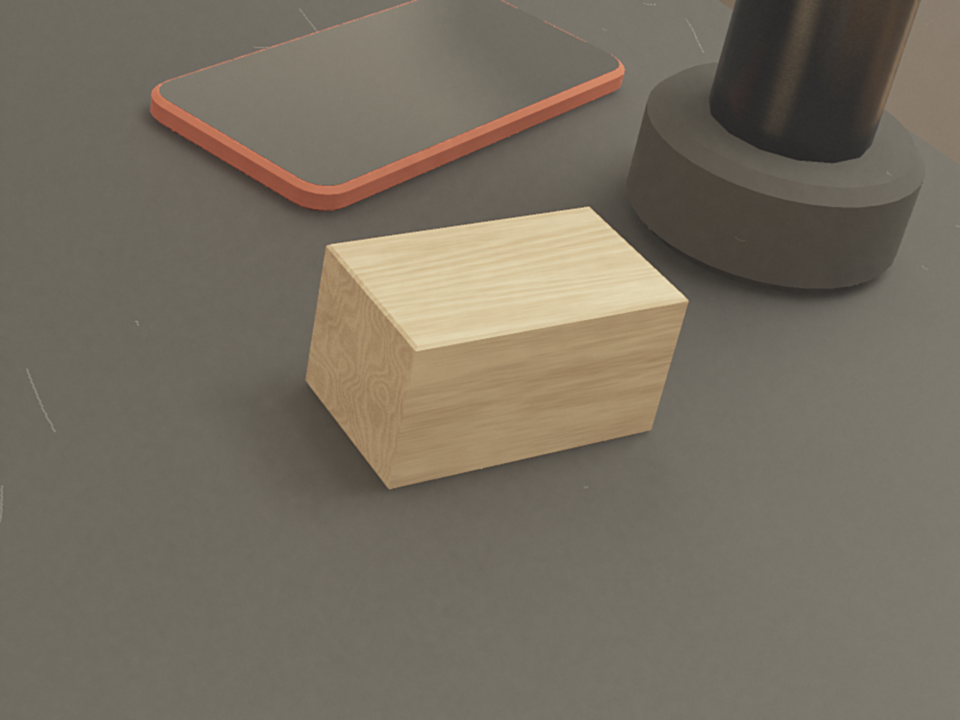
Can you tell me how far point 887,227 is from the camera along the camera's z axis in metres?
0.517

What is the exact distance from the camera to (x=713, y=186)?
0.507 m

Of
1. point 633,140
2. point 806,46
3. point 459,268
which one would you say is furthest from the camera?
point 633,140

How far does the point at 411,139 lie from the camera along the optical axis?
539 millimetres

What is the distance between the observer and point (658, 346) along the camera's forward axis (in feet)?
1.425

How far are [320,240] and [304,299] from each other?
0.031 metres

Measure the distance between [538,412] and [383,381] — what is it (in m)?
0.040

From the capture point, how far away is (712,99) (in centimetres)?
52.8

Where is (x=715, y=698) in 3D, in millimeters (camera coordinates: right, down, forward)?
(49, 70, 378)

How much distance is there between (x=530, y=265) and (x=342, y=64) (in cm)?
16.8

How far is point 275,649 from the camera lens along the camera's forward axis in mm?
367

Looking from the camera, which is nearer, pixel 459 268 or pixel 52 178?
pixel 459 268

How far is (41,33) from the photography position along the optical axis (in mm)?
570

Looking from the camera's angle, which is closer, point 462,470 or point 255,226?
point 462,470

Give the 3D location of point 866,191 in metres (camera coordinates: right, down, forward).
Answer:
(0.108, -0.047, 0.506)

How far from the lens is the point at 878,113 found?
0.518 metres

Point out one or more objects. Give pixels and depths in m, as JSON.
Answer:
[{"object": "phone", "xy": [383, 97], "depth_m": 0.558}]

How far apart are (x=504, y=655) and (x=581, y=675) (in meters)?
0.016
